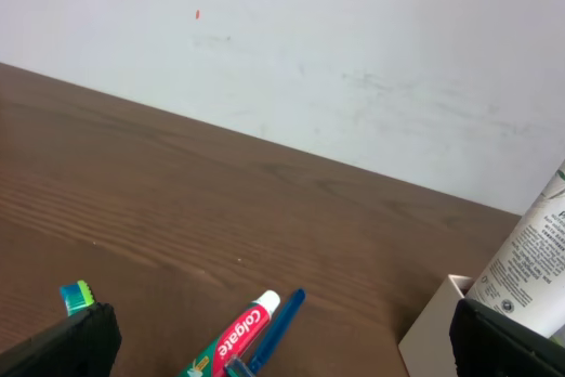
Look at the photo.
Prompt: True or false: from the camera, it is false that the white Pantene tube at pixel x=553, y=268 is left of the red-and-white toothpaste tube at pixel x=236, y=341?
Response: true

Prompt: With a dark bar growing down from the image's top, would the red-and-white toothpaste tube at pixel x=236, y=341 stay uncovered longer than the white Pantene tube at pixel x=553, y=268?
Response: yes

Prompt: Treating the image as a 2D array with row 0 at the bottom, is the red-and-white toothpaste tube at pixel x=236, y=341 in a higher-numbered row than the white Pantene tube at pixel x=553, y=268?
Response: no

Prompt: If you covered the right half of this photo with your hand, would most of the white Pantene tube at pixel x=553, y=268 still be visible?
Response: no

